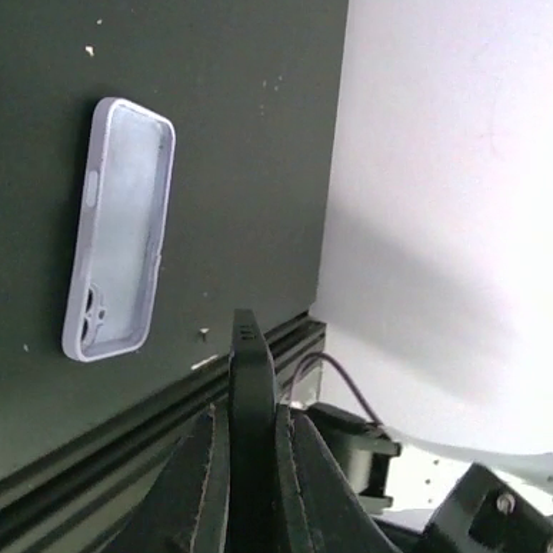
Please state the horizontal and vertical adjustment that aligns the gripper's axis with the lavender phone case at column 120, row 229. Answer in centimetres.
left by 8 cm and down by 7 cm

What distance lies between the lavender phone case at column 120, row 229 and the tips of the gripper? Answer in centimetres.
26 cm

